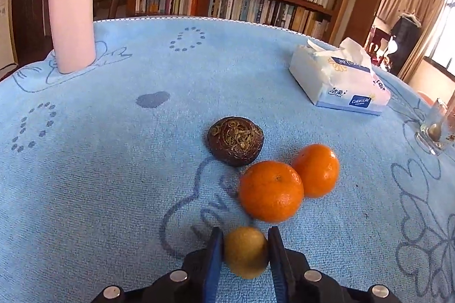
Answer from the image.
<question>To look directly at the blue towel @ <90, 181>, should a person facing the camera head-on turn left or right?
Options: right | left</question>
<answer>right</answer>
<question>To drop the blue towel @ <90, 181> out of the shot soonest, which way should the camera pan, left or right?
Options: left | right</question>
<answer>right</answer>
